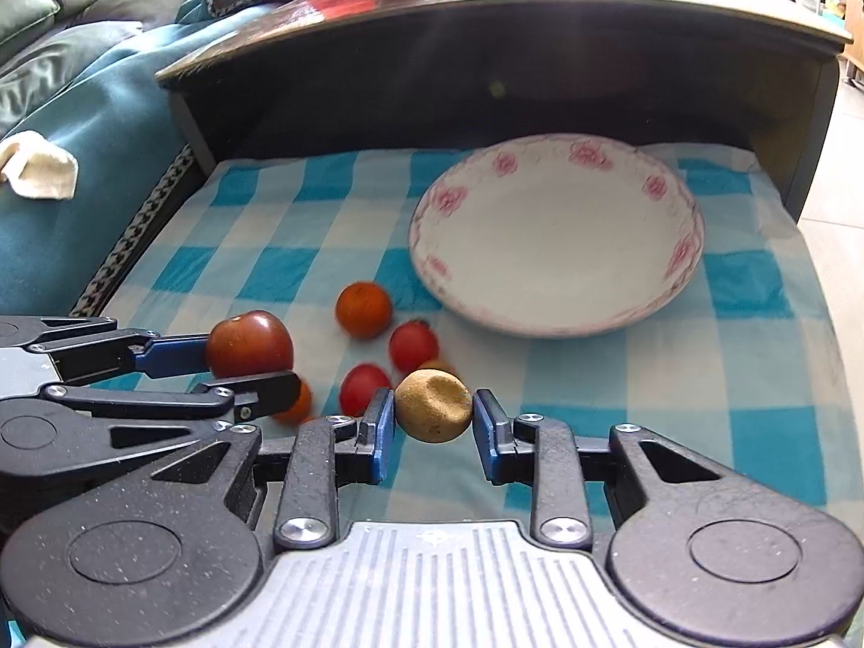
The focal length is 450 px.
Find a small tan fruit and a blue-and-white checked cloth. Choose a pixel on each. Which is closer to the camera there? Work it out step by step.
Small tan fruit: pixel (433, 403), depth: about 12.8 cm
Blue-and-white checked cloth: pixel (736, 371), depth: about 19.5 cm
Comparison: 12.8 < 19.5
Answer: small tan fruit
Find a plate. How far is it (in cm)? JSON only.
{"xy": [546, 235], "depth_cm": 28.3}
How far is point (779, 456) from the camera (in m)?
0.16
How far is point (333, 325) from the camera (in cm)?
28.4
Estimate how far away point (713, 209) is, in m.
0.27
